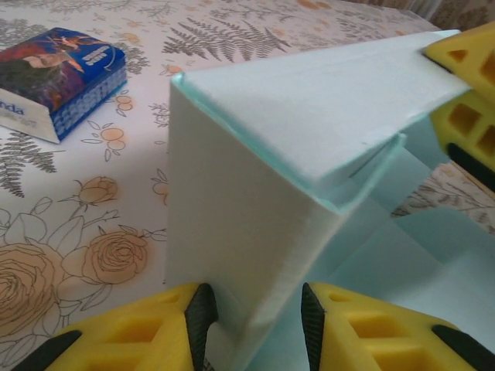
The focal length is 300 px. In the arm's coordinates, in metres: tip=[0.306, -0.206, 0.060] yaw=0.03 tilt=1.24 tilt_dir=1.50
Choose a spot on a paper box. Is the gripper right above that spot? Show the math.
Paper box: at (255, 178)
Where the gripper would land: (255, 296)
Error right in the image ≈ -0.014 m
Error up in the image ≈ -0.001 m
Image right, in the arm's axes = (cos(yaw), sin(yaw)) = (cos(0.03), sin(0.03)) = (1.000, 0.030)
Image up, in the arm's axes = (-sin(yaw), cos(yaw)) = (-0.030, 1.000)
Move = error right × image right + error up × image up = -0.014 × (1.000, 0.030) + (-0.001) × (-0.030, 1.000) = (-0.014, -0.001) m
Target = tip + move = (0.306, -0.206) + (-0.014, -0.001) = (0.292, -0.207) m
Distance to move = √((-0.014)² + (-0.001)²) = 0.014 m
Lined up (within 0.02 m)? 0.014 < 0.02, so yes
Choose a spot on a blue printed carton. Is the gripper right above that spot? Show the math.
Blue printed carton: at (54, 77)
Where the gripper would land: (255, 296)
Error right in the image ≈ -0.108 m
Error up in the image ≈ 0.112 m
Image right, in the arm's axes = (cos(yaw), sin(yaw)) = (cos(0.03), sin(0.03)) = (1.000, 0.030)
Image up, in the arm's axes = (-sin(yaw), cos(yaw)) = (-0.030, 1.000)
Move = error right × image right + error up × image up = -0.108 × (1.000, 0.030) + 0.112 × (-0.030, 1.000) = (-0.111, 0.109) m
Target = tip + move = (0.306, -0.206) + (-0.111, 0.109) = (0.195, -0.097) m
Distance to move = √((-0.111)² + 0.109²) = 0.156 m
Lined up (within 0.02 m)? 0.156 ≥ 0.02, so no
